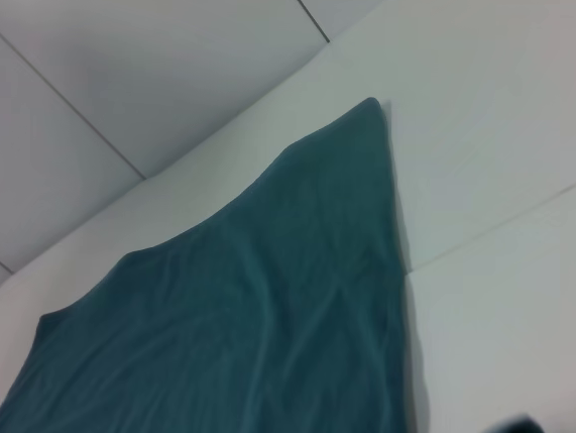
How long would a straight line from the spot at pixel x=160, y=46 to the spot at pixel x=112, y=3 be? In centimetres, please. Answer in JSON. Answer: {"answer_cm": 8.4}
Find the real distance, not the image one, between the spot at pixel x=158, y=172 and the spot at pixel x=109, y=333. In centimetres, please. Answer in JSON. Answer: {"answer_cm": 43.3}
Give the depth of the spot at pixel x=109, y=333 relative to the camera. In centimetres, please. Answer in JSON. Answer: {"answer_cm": 64.4}
